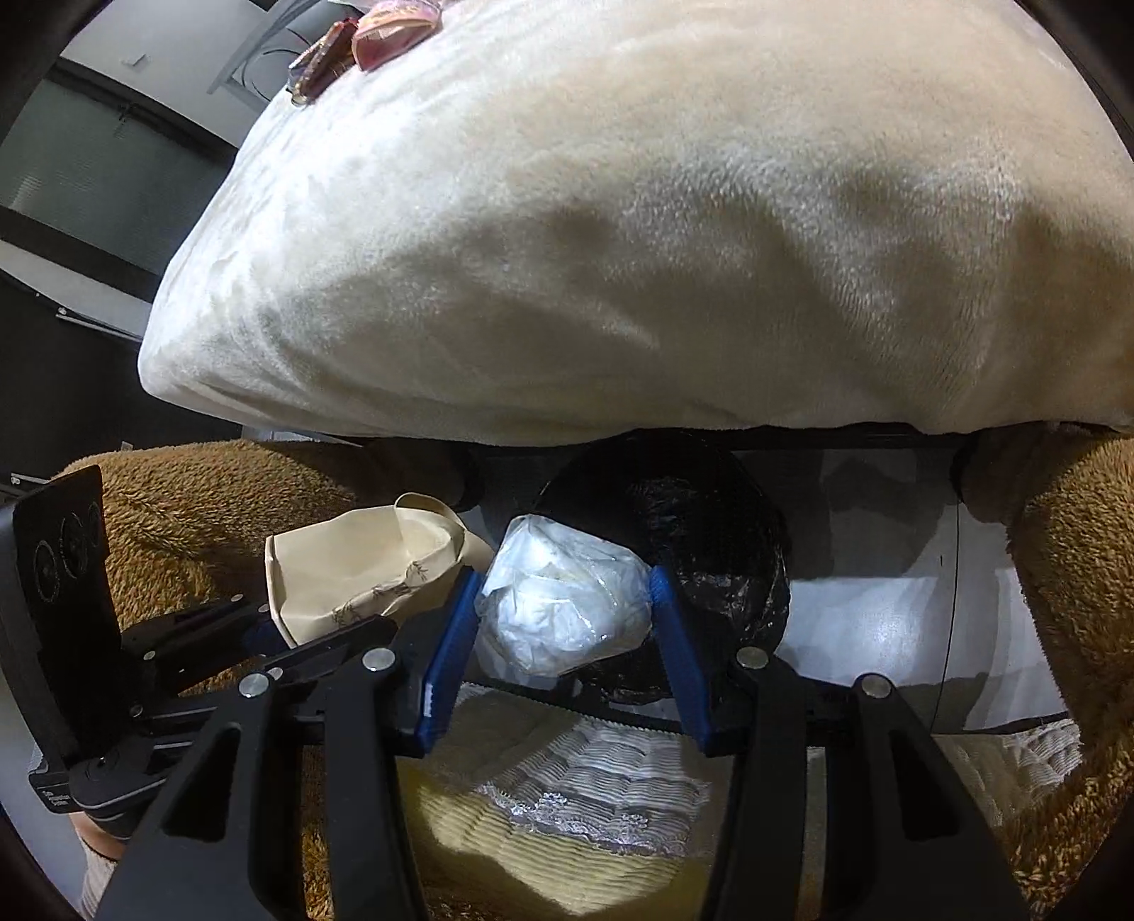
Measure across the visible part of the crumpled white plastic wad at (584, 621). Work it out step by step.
True size ~ 4.2 cm
Edge pixels: (484, 584), (642, 642)
Size in the image = sqrt((642 - 484)**2 + (642 - 584)**2) = 168 px
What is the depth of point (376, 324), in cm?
13.3
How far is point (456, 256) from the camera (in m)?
0.103
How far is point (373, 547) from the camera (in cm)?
15.4
